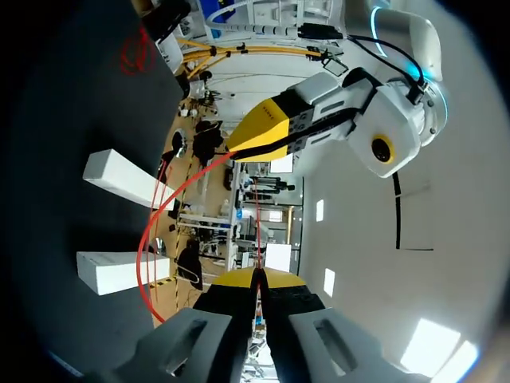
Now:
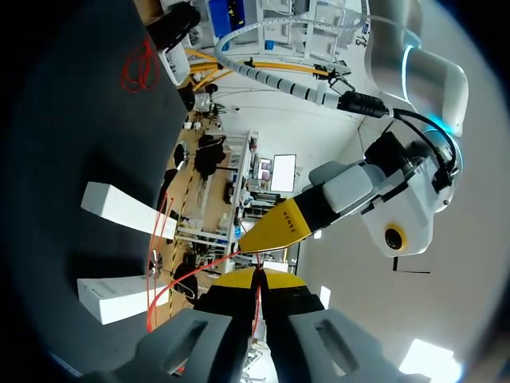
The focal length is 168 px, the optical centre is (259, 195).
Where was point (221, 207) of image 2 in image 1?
[222, 193]
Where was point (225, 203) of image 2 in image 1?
[226, 189]
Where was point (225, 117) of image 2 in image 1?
[220, 104]
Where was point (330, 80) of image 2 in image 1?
[323, 61]
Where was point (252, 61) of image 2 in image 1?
[244, 45]
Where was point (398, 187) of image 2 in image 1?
[369, 95]
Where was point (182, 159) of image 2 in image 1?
[181, 146]
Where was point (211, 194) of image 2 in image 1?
[211, 180]
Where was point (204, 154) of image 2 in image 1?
[202, 139]
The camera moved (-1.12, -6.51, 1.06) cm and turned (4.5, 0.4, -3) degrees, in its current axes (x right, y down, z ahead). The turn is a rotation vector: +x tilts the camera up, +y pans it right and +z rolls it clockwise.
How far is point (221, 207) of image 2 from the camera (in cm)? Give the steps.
Match in image 1: (222, 193)
Lens distortion: small
Without the rotation = (222, 193) rotated by (-4.5, -0.4, 3) degrees = (221, 204)
Disparity in y = 204 - 207 = -3 px, too small to triangulate
Estimated depth ~ 383.4 cm
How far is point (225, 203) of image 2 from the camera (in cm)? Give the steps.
Match in image 1: (226, 189)
Lens distortion: small
Without the rotation = (226, 189) rotated by (-4.5, -0.4, 3) degrees = (225, 200)
Disparity in y = 200 - 203 = -3 px, too small to triangulate
Estimated depth ~ 418.8 cm
